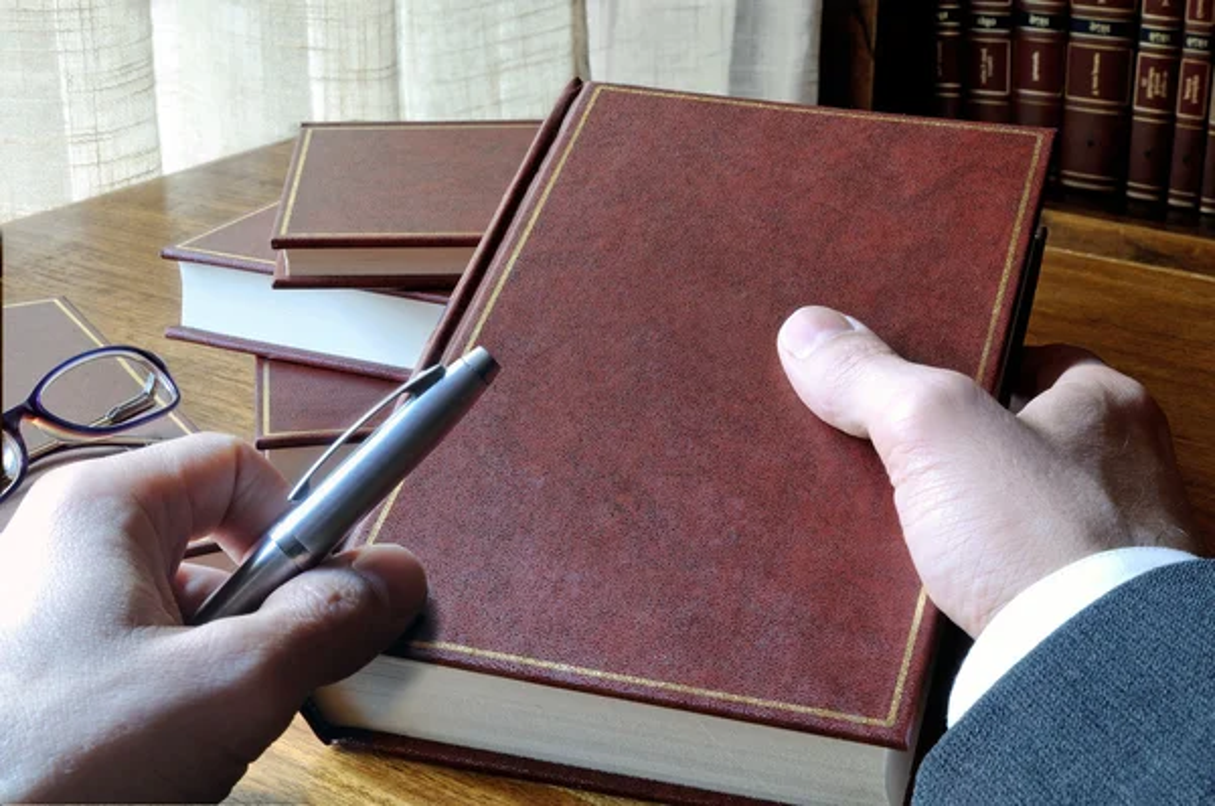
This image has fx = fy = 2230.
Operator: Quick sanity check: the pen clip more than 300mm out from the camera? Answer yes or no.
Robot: yes
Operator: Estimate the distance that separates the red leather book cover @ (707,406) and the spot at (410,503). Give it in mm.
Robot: 84
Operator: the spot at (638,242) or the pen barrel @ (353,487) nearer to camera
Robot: pen barrel @ (353,487)
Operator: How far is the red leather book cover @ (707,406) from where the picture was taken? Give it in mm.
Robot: 596
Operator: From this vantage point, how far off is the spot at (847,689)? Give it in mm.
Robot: 526
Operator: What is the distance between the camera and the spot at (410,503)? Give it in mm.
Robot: 578
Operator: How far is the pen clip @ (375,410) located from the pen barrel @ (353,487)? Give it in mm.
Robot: 35
